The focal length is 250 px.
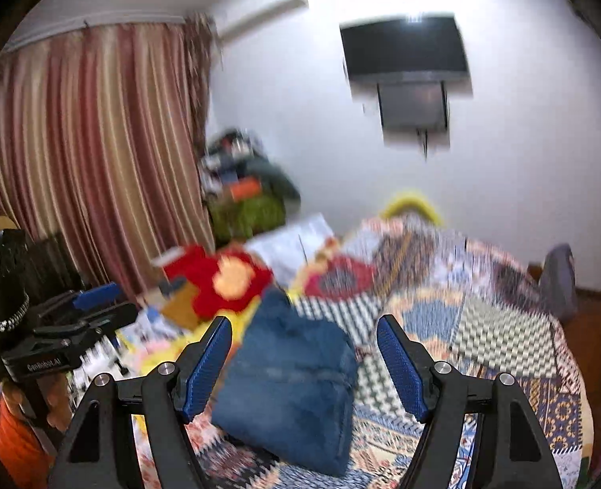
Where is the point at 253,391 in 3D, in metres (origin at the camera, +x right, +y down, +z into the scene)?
(-0.076, 0.233, 0.335)

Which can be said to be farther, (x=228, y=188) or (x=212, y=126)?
(x=212, y=126)

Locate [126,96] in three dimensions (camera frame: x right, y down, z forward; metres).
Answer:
(-1.293, -1.113, 1.209)

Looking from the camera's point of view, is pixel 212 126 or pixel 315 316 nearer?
pixel 315 316

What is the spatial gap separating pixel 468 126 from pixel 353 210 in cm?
99.2

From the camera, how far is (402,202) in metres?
1.461

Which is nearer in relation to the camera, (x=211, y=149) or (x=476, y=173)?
(x=476, y=173)

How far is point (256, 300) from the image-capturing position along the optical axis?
0.734 meters

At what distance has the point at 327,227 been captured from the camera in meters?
1.081

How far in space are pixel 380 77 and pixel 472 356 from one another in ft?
4.753

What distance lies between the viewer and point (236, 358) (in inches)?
16.13

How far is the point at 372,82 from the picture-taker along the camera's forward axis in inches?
46.49

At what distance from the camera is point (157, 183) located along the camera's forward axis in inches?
60.29

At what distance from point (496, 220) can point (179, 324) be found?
1.731 meters

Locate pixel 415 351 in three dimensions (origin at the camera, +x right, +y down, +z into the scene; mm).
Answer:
(47, 44, 86)

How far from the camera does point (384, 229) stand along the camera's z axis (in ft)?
2.757

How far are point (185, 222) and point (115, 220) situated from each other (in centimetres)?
55.9

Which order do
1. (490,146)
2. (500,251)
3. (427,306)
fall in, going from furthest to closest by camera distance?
(490,146)
(500,251)
(427,306)

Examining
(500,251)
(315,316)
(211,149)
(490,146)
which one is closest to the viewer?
(315,316)

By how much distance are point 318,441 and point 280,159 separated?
1.885 meters

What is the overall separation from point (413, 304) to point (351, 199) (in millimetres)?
1282

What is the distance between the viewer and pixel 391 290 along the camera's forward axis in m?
0.608

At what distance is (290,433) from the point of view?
253mm
